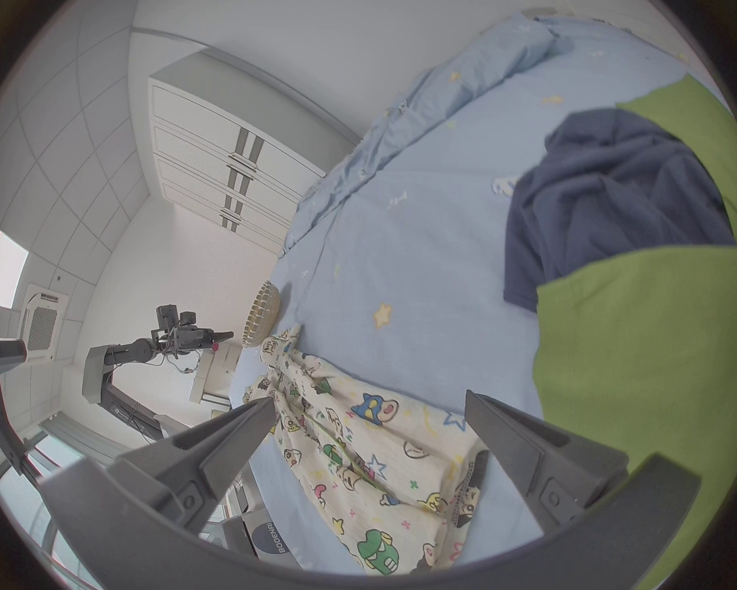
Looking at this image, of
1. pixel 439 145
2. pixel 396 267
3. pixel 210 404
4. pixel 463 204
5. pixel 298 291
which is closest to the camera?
pixel 463 204

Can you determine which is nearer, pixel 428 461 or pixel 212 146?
pixel 428 461

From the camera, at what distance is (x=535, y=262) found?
0.136 m

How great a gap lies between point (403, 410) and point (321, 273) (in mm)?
435

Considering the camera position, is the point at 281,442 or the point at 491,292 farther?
the point at 281,442

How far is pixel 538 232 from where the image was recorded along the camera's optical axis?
0.438 ft

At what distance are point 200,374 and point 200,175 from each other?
8.707ft

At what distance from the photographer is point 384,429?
172mm

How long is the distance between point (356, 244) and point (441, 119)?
1.205 ft

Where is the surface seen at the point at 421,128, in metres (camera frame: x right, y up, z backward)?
(0.132, 0.410, -0.417)

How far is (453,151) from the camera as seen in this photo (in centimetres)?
30.3

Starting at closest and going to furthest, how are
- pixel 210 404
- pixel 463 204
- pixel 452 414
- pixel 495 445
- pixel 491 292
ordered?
1. pixel 495 445
2. pixel 452 414
3. pixel 491 292
4. pixel 463 204
5. pixel 210 404

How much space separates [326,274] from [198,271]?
328.0cm

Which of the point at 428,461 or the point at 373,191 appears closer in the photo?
the point at 428,461

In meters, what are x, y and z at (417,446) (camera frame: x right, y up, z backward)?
(0.041, -0.125, -0.145)

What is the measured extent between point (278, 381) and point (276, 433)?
0.122 metres

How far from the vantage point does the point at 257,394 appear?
439 mm

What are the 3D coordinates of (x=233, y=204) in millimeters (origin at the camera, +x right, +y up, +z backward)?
(-1293, 875, -1660)

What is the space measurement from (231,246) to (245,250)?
221 mm

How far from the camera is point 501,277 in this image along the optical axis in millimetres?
171

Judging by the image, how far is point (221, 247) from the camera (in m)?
2.597

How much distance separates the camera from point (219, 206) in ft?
5.627

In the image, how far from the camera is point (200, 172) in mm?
1287
